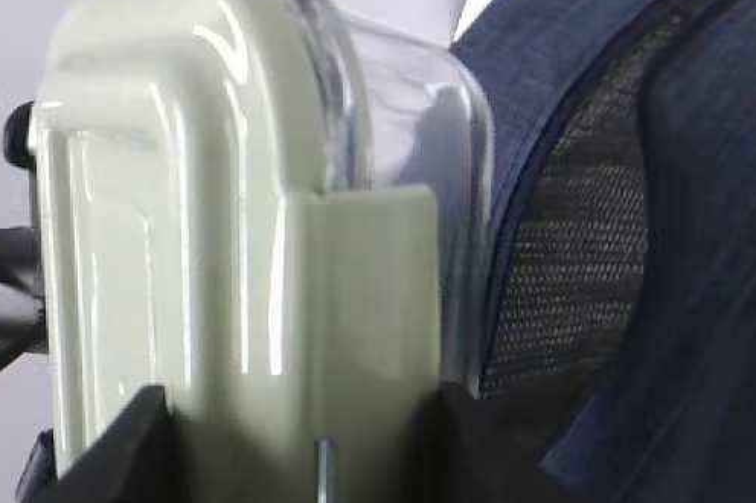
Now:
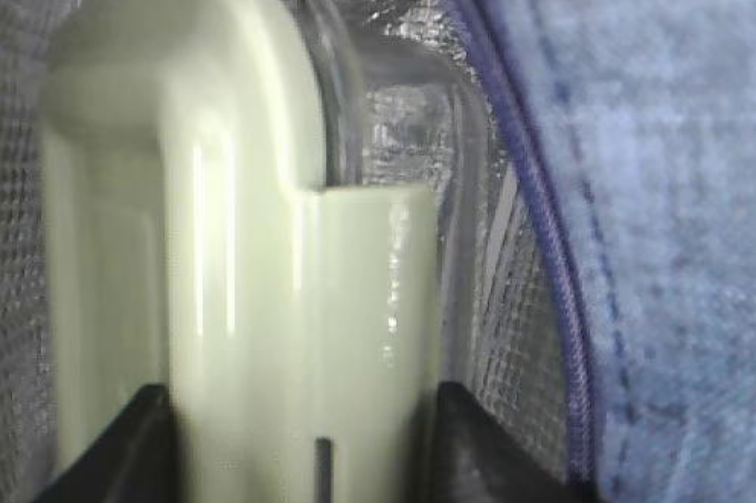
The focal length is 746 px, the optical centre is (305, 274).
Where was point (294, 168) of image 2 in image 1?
moved
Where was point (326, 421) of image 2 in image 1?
moved
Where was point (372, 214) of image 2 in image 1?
moved
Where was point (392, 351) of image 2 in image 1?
moved
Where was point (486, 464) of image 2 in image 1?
on the gripper
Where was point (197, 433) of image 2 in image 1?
moved
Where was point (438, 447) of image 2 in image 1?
on the gripper
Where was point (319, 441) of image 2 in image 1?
moved
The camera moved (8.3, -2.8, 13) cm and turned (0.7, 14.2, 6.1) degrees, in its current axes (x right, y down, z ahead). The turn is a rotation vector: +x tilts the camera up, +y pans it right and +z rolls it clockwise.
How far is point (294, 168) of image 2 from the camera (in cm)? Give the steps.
In image 1: it moved, so can't triangulate
Estimated depth ≈ 9.2 cm
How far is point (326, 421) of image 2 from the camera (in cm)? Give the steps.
In image 1: it moved, so can't triangulate
Estimated depth ≈ 9.7 cm
